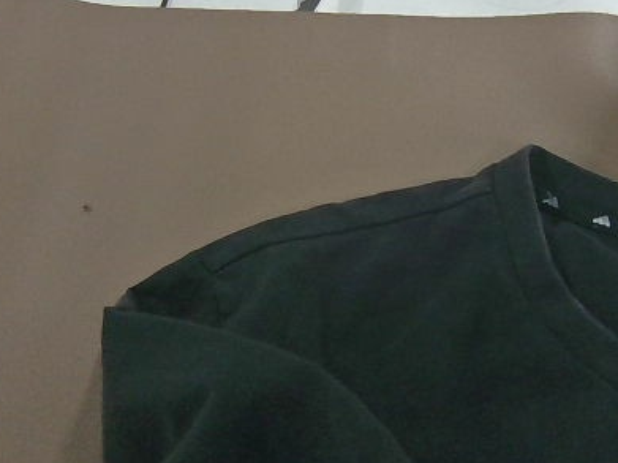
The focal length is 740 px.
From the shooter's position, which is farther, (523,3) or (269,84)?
(523,3)

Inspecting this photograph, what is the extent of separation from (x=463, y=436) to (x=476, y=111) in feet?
0.465

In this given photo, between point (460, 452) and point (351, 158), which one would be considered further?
point (351, 158)

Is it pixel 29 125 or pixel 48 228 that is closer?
pixel 48 228

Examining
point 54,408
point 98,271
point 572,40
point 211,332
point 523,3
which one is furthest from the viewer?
point 523,3

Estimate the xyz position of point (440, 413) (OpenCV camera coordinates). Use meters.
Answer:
(0.045, 0.063, 0.256)

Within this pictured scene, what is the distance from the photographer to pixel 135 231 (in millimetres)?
310

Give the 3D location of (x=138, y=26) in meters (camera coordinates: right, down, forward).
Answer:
(-0.083, -0.101, 0.364)

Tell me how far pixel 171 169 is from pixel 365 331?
0.372 feet

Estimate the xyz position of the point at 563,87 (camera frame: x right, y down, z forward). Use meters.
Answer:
(0.114, -0.064, 0.318)

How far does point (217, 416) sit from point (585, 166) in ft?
0.601

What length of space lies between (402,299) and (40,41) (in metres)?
0.221

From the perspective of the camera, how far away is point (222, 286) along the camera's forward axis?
0.284 metres

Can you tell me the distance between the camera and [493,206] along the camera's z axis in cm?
28.5

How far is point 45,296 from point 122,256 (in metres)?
0.032

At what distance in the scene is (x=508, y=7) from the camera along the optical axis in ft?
1.608

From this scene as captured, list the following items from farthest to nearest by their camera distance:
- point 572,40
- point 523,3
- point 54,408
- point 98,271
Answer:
1. point 523,3
2. point 572,40
3. point 98,271
4. point 54,408

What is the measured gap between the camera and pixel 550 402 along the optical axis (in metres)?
0.251

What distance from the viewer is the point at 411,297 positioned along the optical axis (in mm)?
275

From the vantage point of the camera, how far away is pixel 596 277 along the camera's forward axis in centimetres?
26.9

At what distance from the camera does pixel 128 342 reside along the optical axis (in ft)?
0.843

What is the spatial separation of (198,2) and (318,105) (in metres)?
0.230

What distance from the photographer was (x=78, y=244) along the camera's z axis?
31.0 cm
